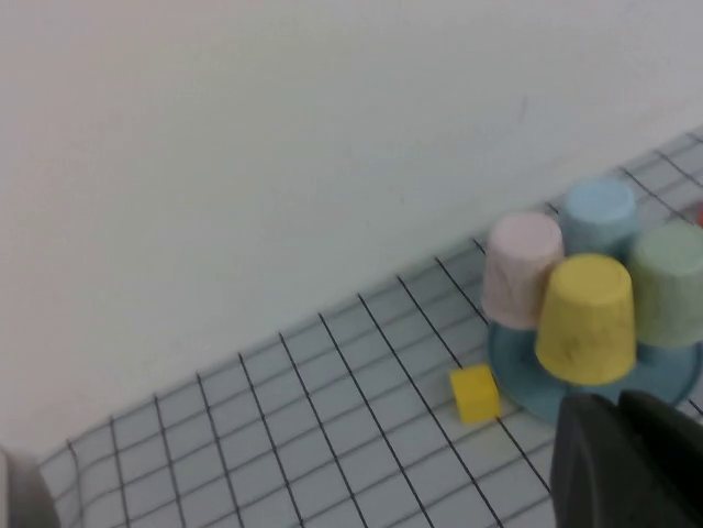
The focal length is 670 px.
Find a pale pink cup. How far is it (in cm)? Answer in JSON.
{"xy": [525, 246], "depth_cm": 56.2}
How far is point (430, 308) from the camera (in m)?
0.74
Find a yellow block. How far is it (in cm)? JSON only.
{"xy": [475, 387], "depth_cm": 61.4}
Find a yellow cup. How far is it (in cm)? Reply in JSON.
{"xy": [587, 347], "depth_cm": 52.7}
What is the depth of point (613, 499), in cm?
8.0
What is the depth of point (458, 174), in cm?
72.6
